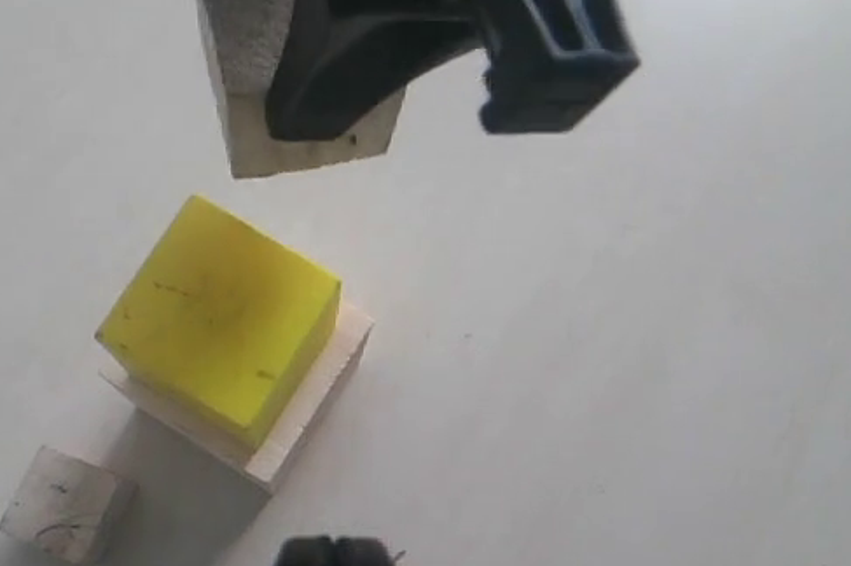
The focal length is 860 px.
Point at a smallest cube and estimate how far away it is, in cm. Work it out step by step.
Position in the image: (69, 503)
Opposite edges: (19, 484), (113, 530)
Size in pixels = √((113 - 19)² + (530 - 484)²) = 105 px
Actual size ≈ 4.4 cm
Depth = focal length × actual size / size in pixels = 860 × 4.4 / 105 = 36.0 cm
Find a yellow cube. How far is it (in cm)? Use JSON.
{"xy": [221, 324], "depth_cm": 28.0}
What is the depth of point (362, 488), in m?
0.411
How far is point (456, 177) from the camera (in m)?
0.445
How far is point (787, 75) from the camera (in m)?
0.464
